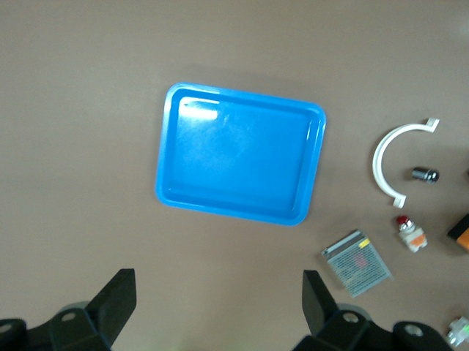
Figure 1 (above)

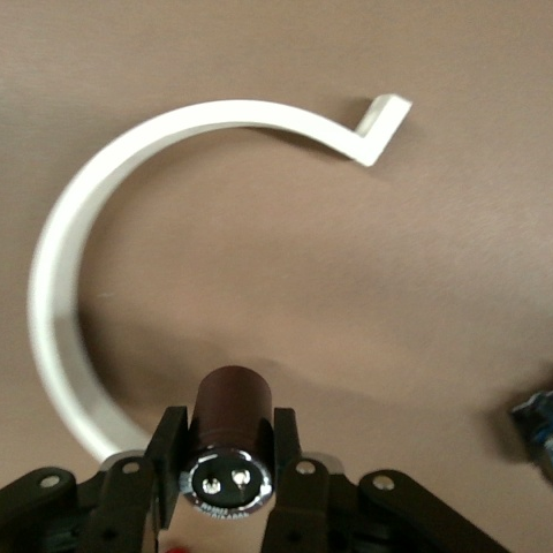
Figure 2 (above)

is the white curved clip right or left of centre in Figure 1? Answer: right
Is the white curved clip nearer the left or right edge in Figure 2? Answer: left
